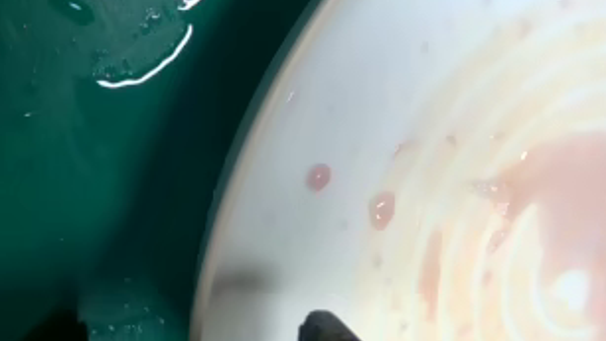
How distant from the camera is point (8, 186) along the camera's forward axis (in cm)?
8.7

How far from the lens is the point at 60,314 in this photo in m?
0.092

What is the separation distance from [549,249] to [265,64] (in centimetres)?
7.4

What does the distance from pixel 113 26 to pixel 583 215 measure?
0.102 metres

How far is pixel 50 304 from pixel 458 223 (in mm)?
74

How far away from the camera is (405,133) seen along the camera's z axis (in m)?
0.114

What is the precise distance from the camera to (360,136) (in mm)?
110

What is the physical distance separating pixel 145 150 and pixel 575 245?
93 millimetres

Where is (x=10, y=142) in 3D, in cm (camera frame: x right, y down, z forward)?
(-4.1, -0.4, 8.5)

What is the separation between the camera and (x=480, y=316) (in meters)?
0.135

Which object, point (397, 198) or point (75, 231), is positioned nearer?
point (75, 231)

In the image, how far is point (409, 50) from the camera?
0.357 ft

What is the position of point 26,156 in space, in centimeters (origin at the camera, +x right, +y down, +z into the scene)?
(-3.9, -0.2, 8.7)

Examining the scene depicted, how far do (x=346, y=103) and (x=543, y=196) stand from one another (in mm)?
50

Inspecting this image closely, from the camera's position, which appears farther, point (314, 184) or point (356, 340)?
point (314, 184)

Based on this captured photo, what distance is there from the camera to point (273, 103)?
0.327 feet

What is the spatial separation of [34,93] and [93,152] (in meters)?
0.012

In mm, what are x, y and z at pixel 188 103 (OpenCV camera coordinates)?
(-17, -10, 96)

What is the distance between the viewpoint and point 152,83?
0.303 feet

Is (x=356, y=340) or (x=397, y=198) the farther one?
(x=397, y=198)

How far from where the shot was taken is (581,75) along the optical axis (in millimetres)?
128
